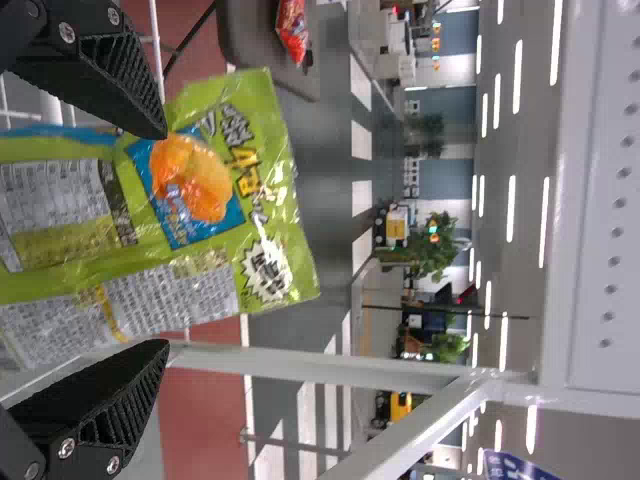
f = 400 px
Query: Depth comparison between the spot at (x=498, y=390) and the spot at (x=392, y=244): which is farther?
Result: the spot at (x=392, y=244)
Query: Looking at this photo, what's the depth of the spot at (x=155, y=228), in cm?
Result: 22.4 cm
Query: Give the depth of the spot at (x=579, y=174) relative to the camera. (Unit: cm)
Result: 20.8 cm
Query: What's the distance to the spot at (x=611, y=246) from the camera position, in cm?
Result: 21.1 cm
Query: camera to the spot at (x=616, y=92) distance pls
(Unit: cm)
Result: 19.7 cm
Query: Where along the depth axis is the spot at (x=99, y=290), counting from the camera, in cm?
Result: 22.2 cm
